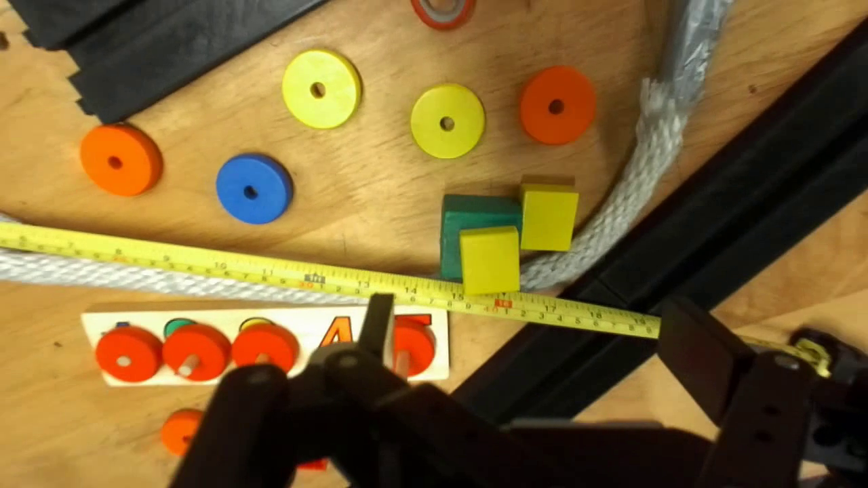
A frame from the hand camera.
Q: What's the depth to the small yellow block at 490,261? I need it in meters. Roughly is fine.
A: ~0.24 m
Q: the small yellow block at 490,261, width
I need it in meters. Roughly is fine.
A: ~0.03 m
